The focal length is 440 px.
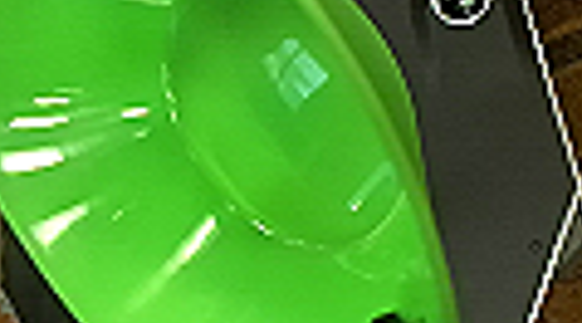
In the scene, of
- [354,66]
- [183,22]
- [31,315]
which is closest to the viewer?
[354,66]

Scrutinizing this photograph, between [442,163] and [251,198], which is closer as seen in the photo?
[251,198]

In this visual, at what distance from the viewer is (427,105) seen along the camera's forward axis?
43.1cm

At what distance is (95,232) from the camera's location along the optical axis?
0.195m

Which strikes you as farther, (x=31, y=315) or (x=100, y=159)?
(x=31, y=315)

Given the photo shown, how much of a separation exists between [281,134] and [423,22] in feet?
1.030

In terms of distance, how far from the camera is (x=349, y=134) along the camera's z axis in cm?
17.1

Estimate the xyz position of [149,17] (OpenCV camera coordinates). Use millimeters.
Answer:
(-57, -58, 182)

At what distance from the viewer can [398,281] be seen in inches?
5.80

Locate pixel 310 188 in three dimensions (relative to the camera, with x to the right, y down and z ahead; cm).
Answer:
(0.9, 1.1, 18.6)

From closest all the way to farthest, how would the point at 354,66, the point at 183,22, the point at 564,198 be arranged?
the point at 354,66 → the point at 183,22 → the point at 564,198

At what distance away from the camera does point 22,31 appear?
176 mm

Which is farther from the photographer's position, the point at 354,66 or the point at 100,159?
the point at 100,159

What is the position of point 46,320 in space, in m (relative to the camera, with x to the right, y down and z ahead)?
(-0.322, 0.211, 0.634)

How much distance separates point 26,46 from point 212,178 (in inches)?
3.47

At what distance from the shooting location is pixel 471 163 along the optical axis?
405 millimetres

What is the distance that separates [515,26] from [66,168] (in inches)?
15.48

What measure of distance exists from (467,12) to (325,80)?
1.029 feet

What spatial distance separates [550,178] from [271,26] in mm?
322

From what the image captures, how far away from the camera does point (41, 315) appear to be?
0.635 m

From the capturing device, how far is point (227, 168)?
0.201 m

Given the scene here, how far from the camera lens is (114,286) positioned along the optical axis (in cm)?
19.4

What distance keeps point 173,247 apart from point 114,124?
0.192 ft
